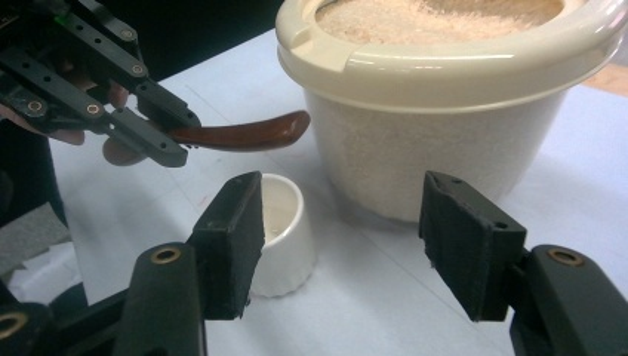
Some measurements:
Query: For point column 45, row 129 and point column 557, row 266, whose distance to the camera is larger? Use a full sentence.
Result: Of point column 45, row 129 and point column 557, row 266, the camera is farther from point column 45, row 129.
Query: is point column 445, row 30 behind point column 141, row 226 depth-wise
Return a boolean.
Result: False
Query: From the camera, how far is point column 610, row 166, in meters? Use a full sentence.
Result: The distance from the camera to point column 610, row 166 comes out to 0.269 m.
